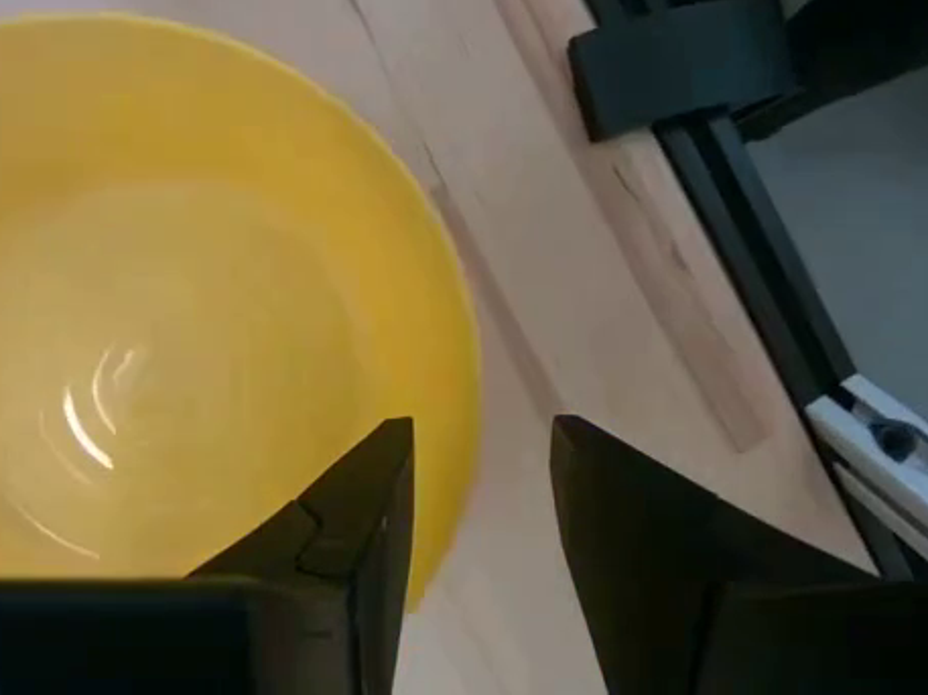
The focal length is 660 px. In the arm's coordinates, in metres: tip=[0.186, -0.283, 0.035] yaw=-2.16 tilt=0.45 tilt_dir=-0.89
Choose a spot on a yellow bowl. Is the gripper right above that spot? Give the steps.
Yellow bowl: pixel (120, 287)
Where the gripper would land: (469, 442)
Error right in the image ~ -0.073 m
Error up in the image ~ 0.033 m
Image right, in the arm's axes = (cos(yaw), sin(yaw)) = (cos(-2.16), sin(-2.16)) = (-0.556, -0.831)
Image up, in the arm's axes = (-sin(yaw), cos(yaw)) = (0.831, -0.556)
Move = error right * image right + error up * image up = -0.073 * (-0.556, -0.831) + 0.033 * (0.831, -0.556) = (0.068, 0.042) m
Target = tip + move = (0.186, -0.283) + (0.068, 0.042) = (0.254, -0.241) m
Length of the move = sqrt(0.068**2 + 0.042**2) = 0.080 m
Lined up (within 0.02 m)? 0.080 >= 0.02, so no
